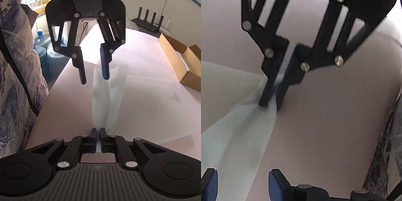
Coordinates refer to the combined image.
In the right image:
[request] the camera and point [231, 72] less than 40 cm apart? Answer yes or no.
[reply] Yes.
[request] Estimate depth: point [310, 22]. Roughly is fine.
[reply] 31 cm.
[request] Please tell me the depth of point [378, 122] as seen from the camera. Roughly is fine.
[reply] 25 cm.
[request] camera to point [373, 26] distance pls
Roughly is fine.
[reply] 20 cm.
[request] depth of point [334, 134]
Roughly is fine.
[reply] 23 cm.
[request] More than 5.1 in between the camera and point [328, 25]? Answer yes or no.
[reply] Yes.
